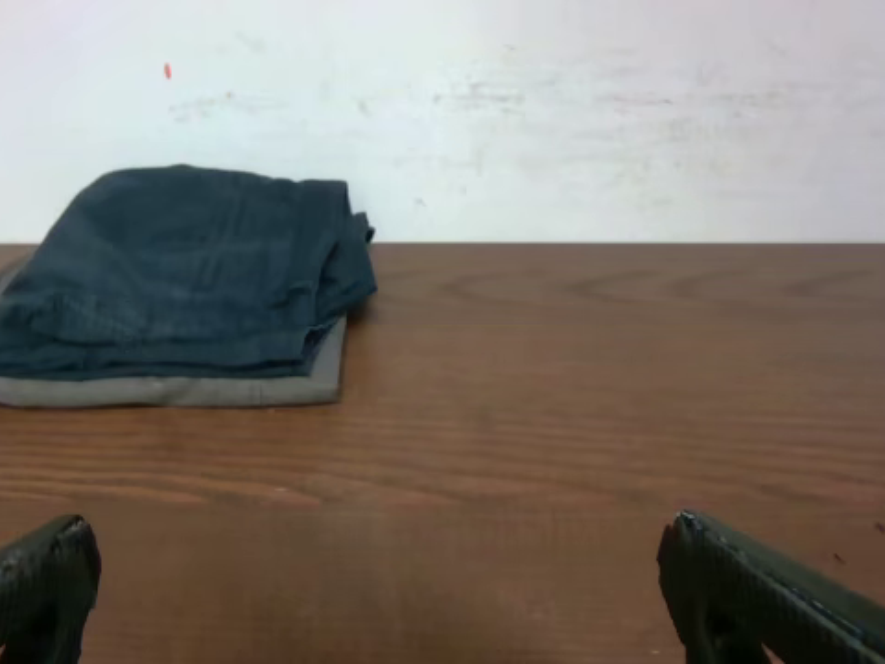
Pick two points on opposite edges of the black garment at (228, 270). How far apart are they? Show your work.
Actual size ≈ 24.7 cm
Edge pixels: (19, 274), (371, 268)
Size in pixels = √((371 - 19)² + (274 - 268)²) = 352 px
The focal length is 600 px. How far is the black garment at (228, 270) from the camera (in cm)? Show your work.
Distance = focal length · actual size / size in pixels = 600 · 24.7 / 352 = 42.1 cm
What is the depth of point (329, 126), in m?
0.553
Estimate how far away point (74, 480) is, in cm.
33.4
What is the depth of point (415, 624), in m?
0.261
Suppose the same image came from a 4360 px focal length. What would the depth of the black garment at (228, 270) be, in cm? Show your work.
Distance = focal length · actual size / size in pixels = 4360 · 24.7 / 352 = 305.9 cm
